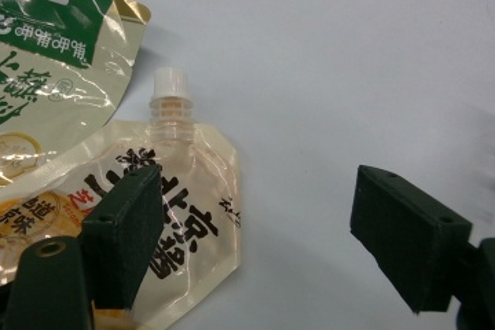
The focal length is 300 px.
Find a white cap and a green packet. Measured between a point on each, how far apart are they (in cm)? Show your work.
White cap: pixel (171, 84), depth ≈ 18.5 cm
Green packet: pixel (39, 54), depth ≈ 18.3 cm
Gap in the image plane ≈ 8.3 cm
Depth gap = 18.5 - 18.3 = 0.2 cm
Distance = √(gap in the image plane² + depth gap²) = √(8.3² + 0.2²) = 8.3 cm
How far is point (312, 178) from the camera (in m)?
0.16
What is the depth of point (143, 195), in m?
0.08
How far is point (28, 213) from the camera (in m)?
0.13
